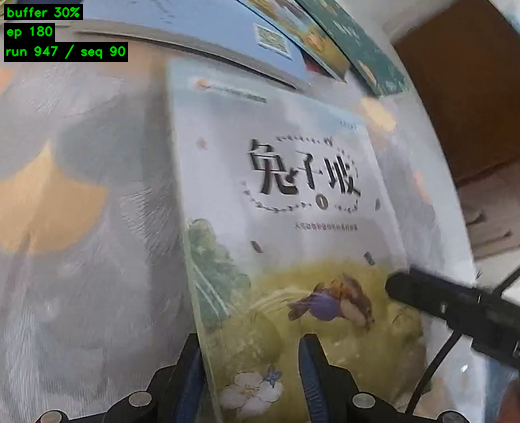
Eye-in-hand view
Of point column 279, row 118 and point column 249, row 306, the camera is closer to point column 249, row 306.
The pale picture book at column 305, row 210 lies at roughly 168 millimeters from the camera.
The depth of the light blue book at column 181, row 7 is 167 millimeters.
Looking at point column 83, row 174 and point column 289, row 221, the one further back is point column 289, row 221.
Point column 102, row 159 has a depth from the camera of 120 millimeters.
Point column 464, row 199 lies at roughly 480 millimeters from the camera.
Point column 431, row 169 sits 324 millimeters from the camera.
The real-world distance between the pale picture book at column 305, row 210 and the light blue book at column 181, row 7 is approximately 158 millimeters.
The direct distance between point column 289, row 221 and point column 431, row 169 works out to 259 millimeters.
